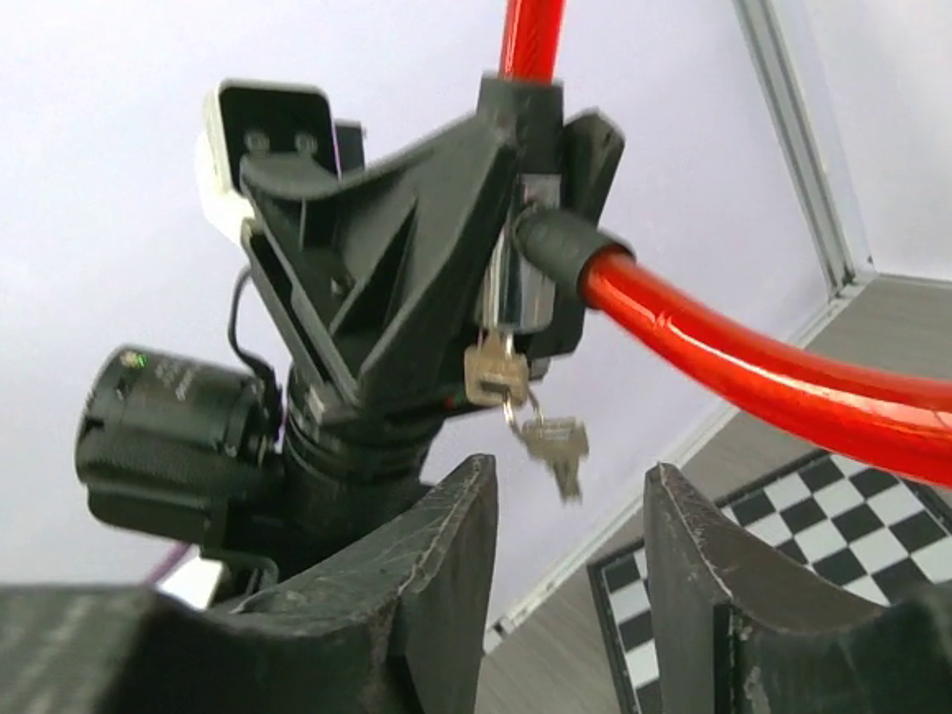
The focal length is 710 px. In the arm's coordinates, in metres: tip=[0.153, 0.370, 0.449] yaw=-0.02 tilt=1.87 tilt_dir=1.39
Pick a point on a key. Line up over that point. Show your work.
Key: pixel (496, 371)
Spot straight below the gripper: below the image
Error right in the image ≈ -0.023 m
Error up in the image ≈ 0.059 m
Image right, in the arm's axes = (cos(yaw), sin(yaw)) = (cos(-0.02), sin(-0.02)) = (1.000, -0.020)
Image up, in the arm's axes = (-sin(yaw), cos(yaw)) = (0.020, 1.000)
Move = error right × image right + error up × image up = -0.023 × (1.000, -0.020) + 0.059 × (0.020, 1.000) = (-0.022, 0.059) m
New position = tip + move = (0.153, 0.370) + (-0.022, 0.059) = (0.131, 0.429) m
Distance to move = √((-0.022)² + 0.059²) = 0.063 m
Already lined up (within 0.02 m)? 0.063 ≥ 0.02, so no
